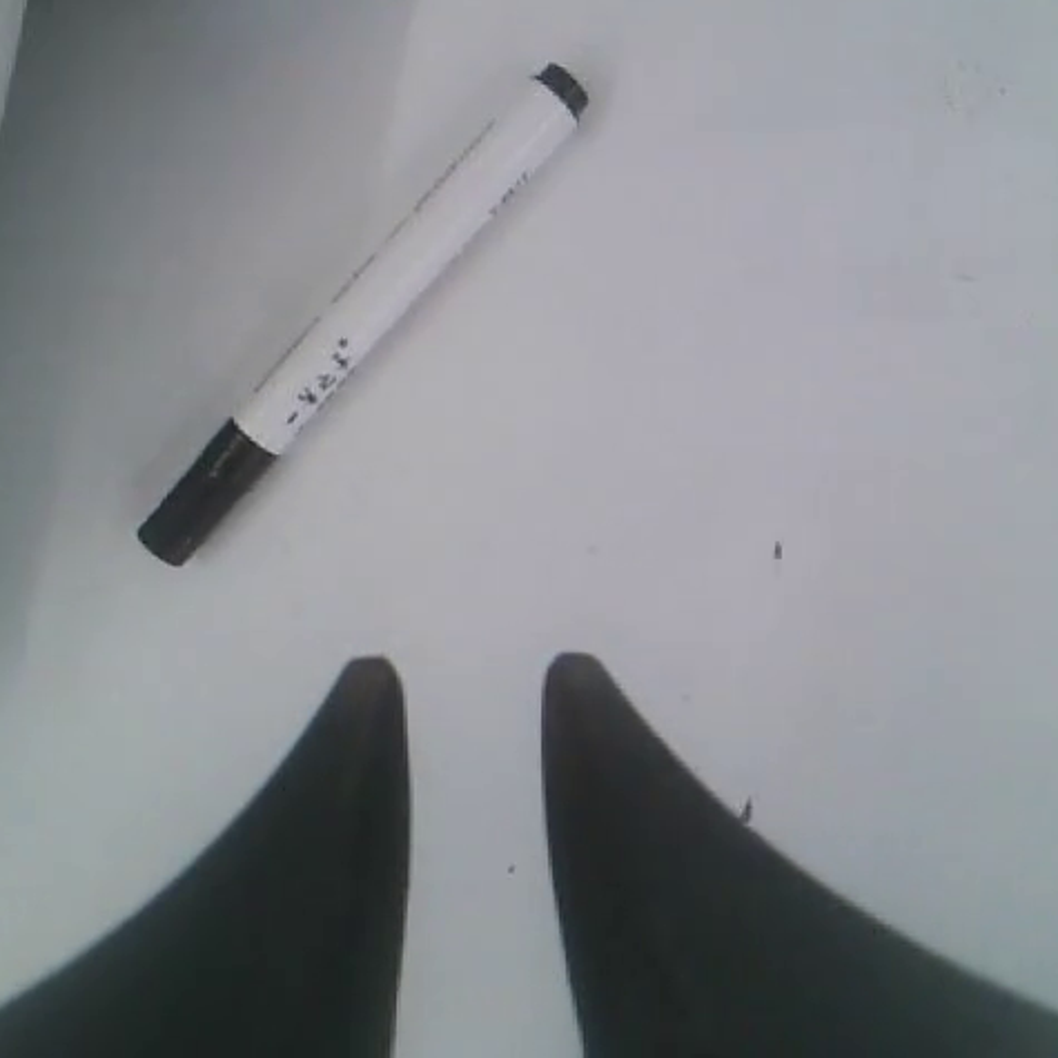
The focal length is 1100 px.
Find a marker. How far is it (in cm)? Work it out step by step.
Location: (513, 145)
Endpoints: (149, 550), (574, 78)
Size in pixels = √((574 − 149)² + (550 − 78)²) = 635 px
Real size ≈ 13.8 cm
Distance = focal length × real size / size in pixels = 1100 × 13.8 / 635 = 23.9 cm
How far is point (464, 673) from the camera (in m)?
0.245
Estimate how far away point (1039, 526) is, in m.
0.233
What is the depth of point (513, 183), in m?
0.239
